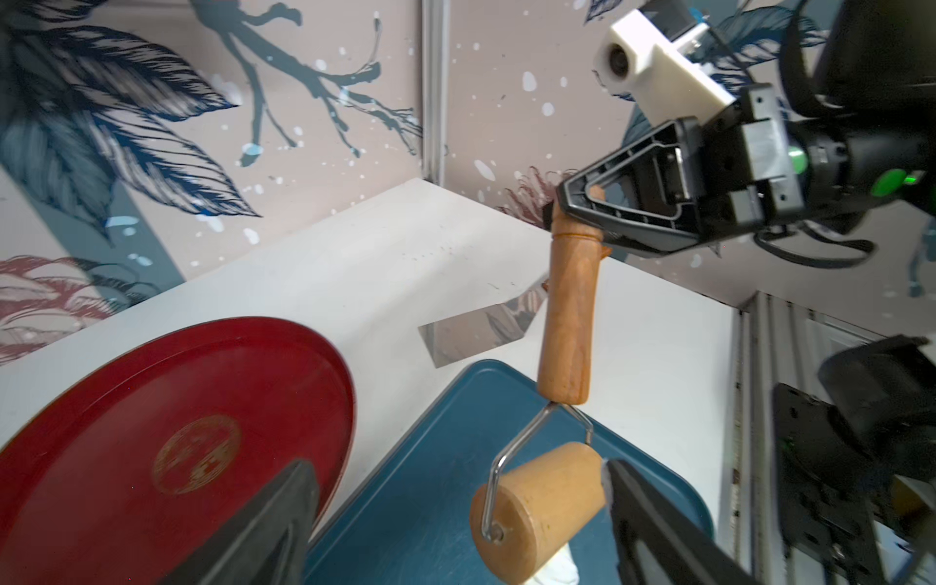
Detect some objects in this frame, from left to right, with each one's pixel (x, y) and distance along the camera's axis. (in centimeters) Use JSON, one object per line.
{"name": "red round tray", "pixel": [124, 475], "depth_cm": 30.1}
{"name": "blue tray", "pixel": [408, 524], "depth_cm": 28.7}

